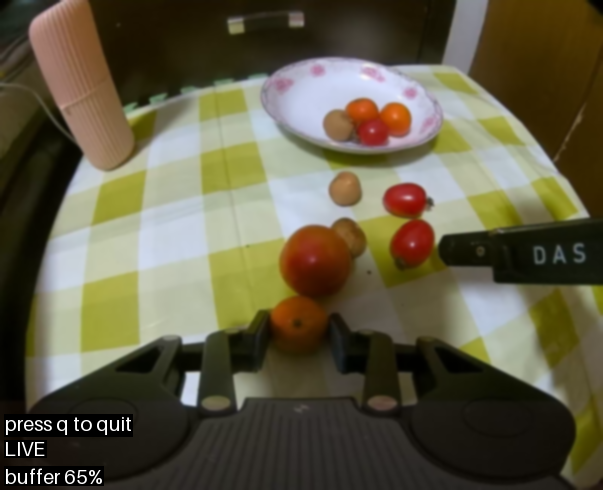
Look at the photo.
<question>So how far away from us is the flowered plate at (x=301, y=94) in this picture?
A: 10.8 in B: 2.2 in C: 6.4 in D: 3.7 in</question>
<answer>A</answer>
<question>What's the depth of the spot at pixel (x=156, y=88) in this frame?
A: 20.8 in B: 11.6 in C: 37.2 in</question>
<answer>B</answer>
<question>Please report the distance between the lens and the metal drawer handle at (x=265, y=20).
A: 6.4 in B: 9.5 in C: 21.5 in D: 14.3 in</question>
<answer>B</answer>
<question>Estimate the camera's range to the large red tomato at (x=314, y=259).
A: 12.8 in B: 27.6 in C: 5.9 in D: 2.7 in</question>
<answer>C</answer>
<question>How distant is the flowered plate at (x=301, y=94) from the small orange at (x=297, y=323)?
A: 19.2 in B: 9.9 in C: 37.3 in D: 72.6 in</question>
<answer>B</answer>
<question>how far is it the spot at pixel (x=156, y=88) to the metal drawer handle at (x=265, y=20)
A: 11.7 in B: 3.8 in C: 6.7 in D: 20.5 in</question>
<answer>C</answer>
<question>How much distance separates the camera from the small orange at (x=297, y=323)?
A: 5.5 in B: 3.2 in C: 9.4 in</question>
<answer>A</answer>
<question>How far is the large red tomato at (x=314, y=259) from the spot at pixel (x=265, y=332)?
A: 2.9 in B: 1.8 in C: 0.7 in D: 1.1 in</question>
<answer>B</answer>
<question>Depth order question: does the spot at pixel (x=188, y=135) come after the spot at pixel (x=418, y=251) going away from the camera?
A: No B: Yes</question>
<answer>B</answer>
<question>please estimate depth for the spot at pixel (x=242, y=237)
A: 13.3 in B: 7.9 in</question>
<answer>B</answer>
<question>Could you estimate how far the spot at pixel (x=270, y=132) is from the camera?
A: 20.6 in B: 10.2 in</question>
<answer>B</answer>
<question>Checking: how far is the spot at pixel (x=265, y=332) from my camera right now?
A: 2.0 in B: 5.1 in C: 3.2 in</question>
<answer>B</answer>
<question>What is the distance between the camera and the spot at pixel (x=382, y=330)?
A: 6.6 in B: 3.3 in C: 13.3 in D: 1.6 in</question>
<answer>A</answer>
